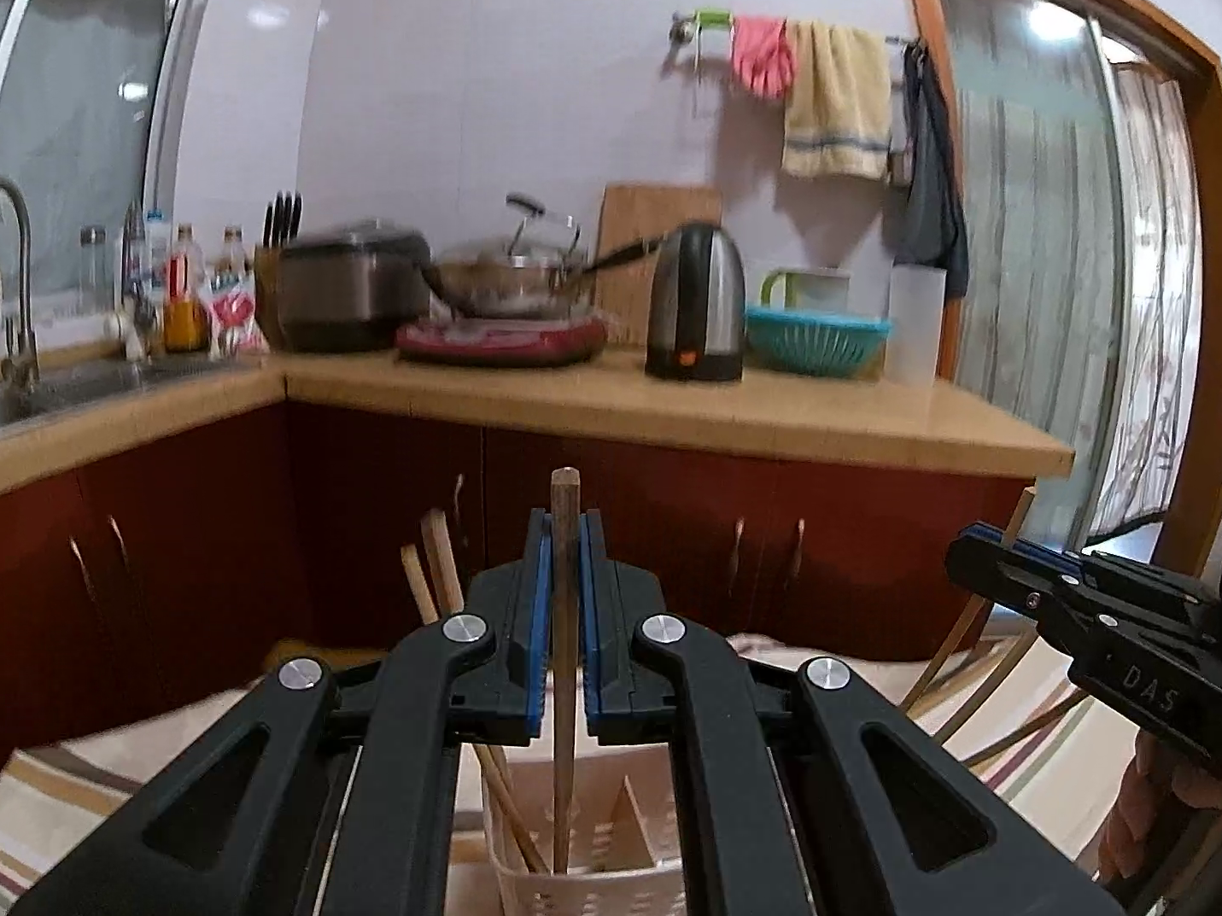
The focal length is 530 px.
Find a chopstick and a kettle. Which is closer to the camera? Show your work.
Chopstick: pixel (491, 756), depth ≈ 16.2 cm
Kettle: pixel (695, 336), depth ≈ 69.7 cm
Compare the depths: 16.2 < 69.7
Closer: chopstick
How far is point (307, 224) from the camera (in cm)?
134.2
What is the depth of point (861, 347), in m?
0.762
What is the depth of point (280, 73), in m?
1.156
